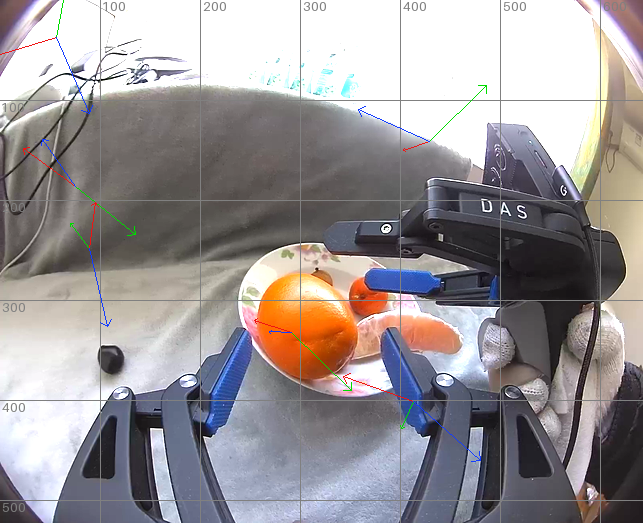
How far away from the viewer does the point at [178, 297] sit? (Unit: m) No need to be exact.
0.22 m
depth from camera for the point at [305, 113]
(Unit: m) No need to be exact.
0.23 m
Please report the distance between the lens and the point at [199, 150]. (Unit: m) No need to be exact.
0.21 m
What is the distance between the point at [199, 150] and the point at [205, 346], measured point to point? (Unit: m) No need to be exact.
0.19 m
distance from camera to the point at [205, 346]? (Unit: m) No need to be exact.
0.19 m
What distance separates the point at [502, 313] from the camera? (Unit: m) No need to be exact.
0.11 m
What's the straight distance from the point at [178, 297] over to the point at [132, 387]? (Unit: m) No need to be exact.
0.10 m
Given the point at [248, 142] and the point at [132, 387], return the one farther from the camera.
the point at [248, 142]
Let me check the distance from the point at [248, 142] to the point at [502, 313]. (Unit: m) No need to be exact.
0.26 m
